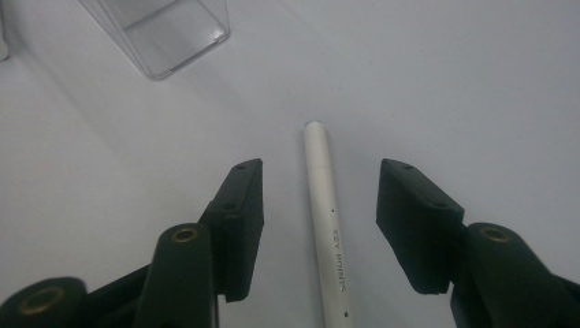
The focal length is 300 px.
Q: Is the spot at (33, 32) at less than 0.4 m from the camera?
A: yes
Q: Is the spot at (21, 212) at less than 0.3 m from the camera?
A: yes
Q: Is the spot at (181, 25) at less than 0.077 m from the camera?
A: no
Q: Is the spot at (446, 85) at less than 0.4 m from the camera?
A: yes
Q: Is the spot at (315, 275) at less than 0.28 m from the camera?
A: yes
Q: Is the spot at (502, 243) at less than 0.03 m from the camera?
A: no
